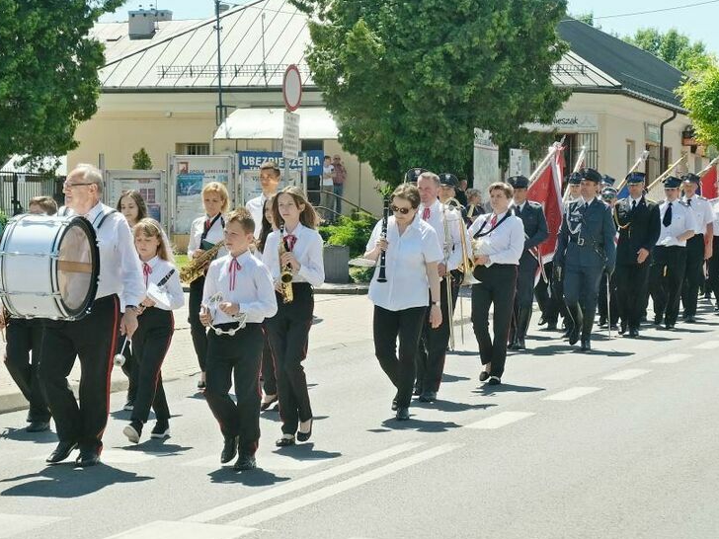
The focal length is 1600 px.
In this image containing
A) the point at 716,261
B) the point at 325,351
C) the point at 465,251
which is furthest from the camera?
the point at 716,261

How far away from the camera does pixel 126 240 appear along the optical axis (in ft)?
31.1

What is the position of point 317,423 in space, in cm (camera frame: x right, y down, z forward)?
(-30, 110, 1141)

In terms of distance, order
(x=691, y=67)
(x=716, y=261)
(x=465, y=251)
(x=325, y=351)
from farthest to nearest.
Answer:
(x=691, y=67)
(x=716, y=261)
(x=325, y=351)
(x=465, y=251)

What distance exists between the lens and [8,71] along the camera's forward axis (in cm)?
3095

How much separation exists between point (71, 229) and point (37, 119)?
2328 centimetres

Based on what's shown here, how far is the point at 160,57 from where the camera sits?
50122 mm

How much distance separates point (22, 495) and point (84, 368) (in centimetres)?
109

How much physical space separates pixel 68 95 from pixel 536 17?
10638mm

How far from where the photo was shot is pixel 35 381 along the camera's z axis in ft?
36.7

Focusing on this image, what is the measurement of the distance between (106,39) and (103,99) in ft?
31.6

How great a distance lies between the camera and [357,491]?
27.7 feet

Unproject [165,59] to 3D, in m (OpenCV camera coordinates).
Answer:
(-6.02, -6.52, 49.77)

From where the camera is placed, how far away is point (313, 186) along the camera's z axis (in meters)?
44.8

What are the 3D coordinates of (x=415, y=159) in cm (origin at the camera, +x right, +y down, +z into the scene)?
(123, -243, 3523)

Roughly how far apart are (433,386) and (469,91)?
2235 cm

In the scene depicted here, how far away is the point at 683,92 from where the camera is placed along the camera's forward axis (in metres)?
54.7

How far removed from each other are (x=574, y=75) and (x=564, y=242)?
99.3 feet

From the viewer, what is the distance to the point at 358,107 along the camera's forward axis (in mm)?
35463

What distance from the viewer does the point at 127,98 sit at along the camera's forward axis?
1908 inches

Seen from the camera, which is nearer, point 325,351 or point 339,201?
point 325,351

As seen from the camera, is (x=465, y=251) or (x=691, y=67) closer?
(x=465, y=251)

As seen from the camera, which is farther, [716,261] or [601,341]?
[716,261]
